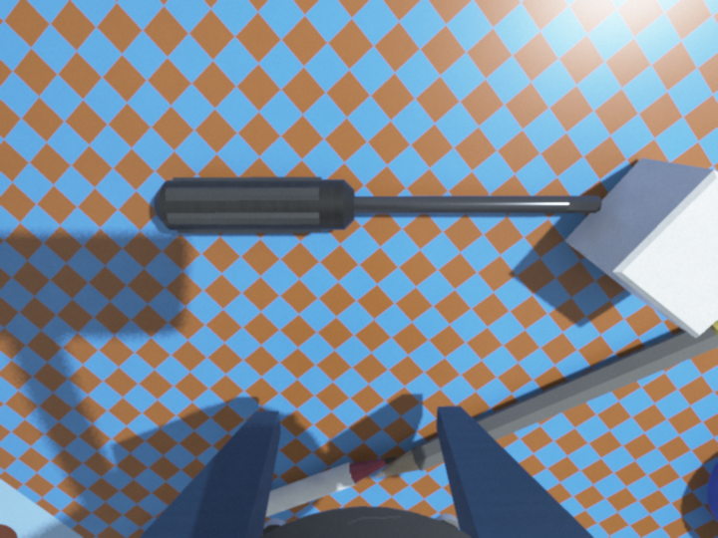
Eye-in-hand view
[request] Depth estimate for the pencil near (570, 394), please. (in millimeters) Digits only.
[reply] 157
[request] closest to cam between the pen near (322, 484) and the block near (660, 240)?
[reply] block
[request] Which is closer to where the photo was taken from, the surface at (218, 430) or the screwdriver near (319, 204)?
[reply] screwdriver near (319, 204)
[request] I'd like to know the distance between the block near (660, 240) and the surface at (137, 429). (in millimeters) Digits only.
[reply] 190
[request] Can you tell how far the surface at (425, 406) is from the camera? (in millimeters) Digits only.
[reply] 170
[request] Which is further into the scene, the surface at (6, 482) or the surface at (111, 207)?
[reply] surface at (6, 482)
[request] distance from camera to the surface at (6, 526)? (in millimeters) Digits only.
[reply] 196
